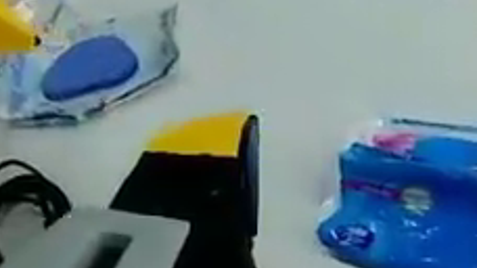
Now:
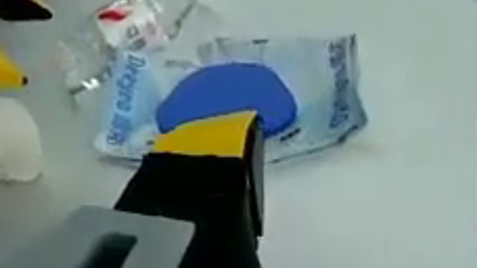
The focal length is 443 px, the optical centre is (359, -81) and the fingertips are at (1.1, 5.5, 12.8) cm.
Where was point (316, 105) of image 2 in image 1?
[151, 57]
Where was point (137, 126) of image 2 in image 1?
[27, 96]
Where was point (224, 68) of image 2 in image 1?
[87, 42]
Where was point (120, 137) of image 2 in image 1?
[16, 106]
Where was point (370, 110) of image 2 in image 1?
[182, 48]
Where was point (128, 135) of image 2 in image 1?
[21, 103]
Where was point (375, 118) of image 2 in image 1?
[187, 54]
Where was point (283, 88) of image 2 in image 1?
[128, 50]
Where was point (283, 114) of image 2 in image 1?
[124, 67]
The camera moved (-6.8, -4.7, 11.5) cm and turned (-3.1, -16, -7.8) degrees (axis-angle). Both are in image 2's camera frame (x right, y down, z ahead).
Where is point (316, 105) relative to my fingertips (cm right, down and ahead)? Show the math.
Same point in image 1: (151, 57)
Lens distortion: noticeable, but triangulation still works here
Without the rotation = (151, 57) rotated by (3.1, 16, 7.8) degrees = (276, 2)
Disparity in y = 2 − 105 = -103 px
Pixels from centre = 2 − (-81) = 83 px
Depth = (focal length × move down − pixels from centre × move ahead) / disparity = (443 × (-4.7) − 83 × 11.5) / (-103) = (-2082.1 − 954.5) / (-103) = -3036.6 / (-103) = 29.5 cm
Right of the camera ≈ -3.1 cm
Down from the camera ≈ 13.2 cm
Offset = (right, down, depth) − fingertips = (-3.1, 13.2, 29.5) − (1.1, 5.5, 12.8) = (-4.2, 7.7, 16.7) cm
Between the fingers? no
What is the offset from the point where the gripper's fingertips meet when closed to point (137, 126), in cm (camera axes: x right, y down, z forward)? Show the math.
Same point in image 1: (27, 96)
Lens distortion: noticeable, but triangulation still works here
Without the rotation = (27, 96) rotated by (3.1, 16, 7.8) degrees = (178, 14)
Disparity in y = 14 − 126 = -112 px
Pixels from centre = 14 − (-81) = 95 px
Depth = (focal length × move down − pixels from centre × move ahead) / disparity = (443 × (-4.7) − 95 × 11.5) / (-112) = (-2082.1 − 1092.5) / (-112) = -3174.6 / (-112) = 28.3 cm
Right of the camera ≈ -17.2 cm
Down from the camera ≈ 16.0 cm
Offset = (right, down, depth) − fingertips = (-17.2, 16.0, 28.3) − (1.1, 5.5, 12.8) = (-18.3, 10.5, 15.5) cm
Between the fingers? no
